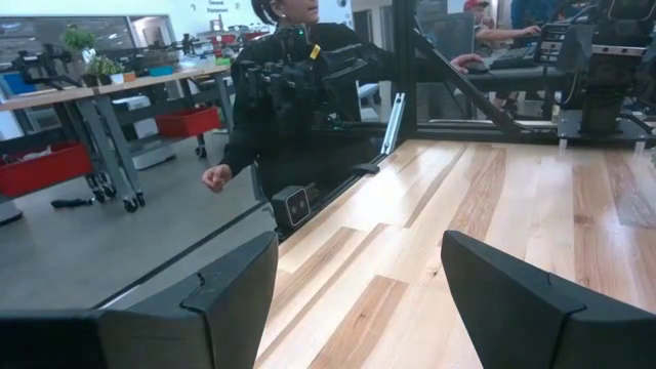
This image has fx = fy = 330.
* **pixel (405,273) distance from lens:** 36 cm
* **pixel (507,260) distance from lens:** 8 cm
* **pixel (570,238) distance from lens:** 37 cm
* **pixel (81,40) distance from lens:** 231 cm
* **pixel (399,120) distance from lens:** 76 cm
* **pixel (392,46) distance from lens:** 73 cm
